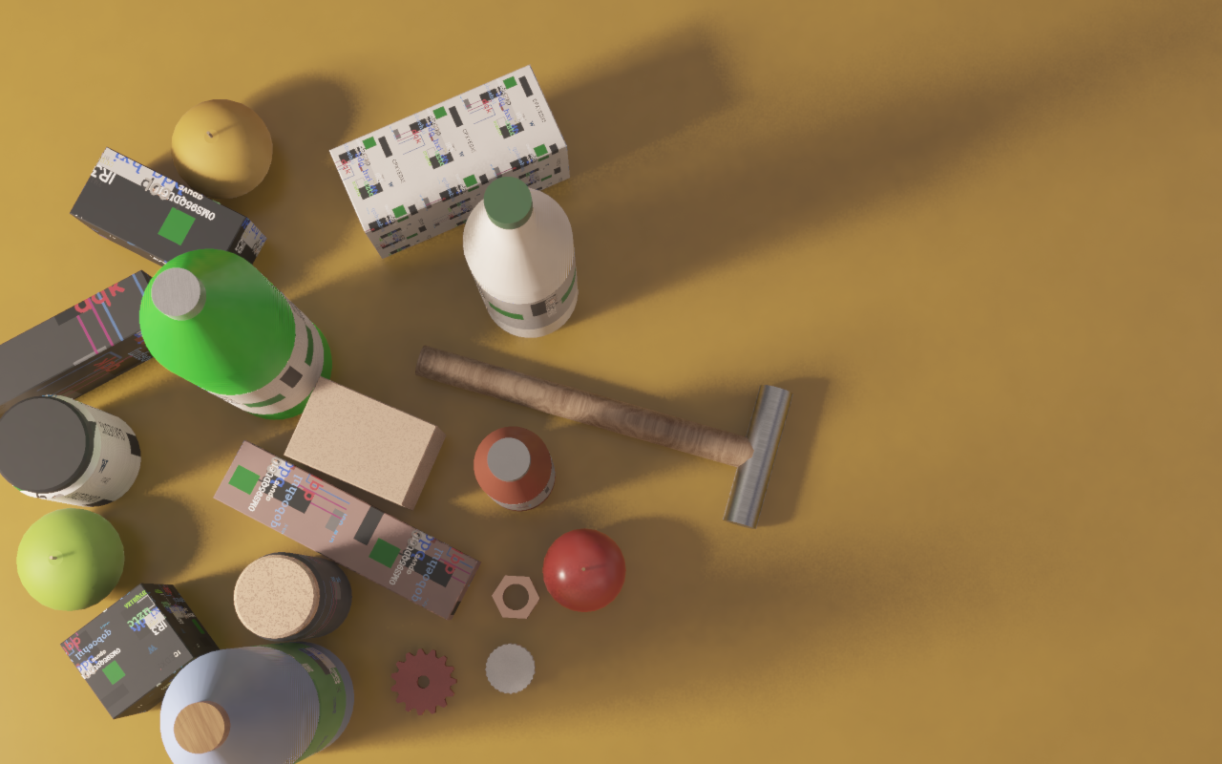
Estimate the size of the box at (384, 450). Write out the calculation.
True size: about 10.5 cm
Opposite edges: (302, 415), (430, 470)
Apparent size = sqrt((430 - 302)^2 + (470 - 415)^2) = 139 px
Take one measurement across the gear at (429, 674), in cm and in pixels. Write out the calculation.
True size: about 4.7 cm
Opposite edges: (403, 701), (447, 657)
Apparent size = sqrt((447 - 403)^2 + (701 - 657)^2) = 62 px
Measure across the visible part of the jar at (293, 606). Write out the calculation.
True size: about 5.9 cm
Opposite edges: (293, 553), (293, 639)
Apparent size = 639 - 553 = 86 px
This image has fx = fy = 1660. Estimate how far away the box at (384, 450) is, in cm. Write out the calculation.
Distance from the camera = focal length * true size / apparent size = 1660 * 10.5 / 139 = 125.4 cm
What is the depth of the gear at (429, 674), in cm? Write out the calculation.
Distance from the camera = focal length * true size / apparent size = 1660 * 4.7 / 62 = 125.8 cm
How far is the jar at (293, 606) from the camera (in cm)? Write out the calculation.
Distance from the camera = focal length * true size / apparent size = 1660 * 5.9 / 86 = 113.9 cm
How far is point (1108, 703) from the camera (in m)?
1.285
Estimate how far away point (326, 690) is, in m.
1.171
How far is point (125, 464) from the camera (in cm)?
126.5
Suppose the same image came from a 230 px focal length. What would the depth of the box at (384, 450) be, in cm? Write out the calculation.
Distance from the camera = focal length * true size / apparent size = 230 * 10.5 / 139 = 17.4 cm
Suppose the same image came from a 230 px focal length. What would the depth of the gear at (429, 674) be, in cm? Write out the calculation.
Distance from the camera = focal length * true size / apparent size = 230 * 4.7 / 62 = 17.4 cm
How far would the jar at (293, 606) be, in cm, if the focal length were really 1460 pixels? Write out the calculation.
Distance from the camera = focal length * true size / apparent size = 1460 * 5.9 / 86 = 100.2 cm
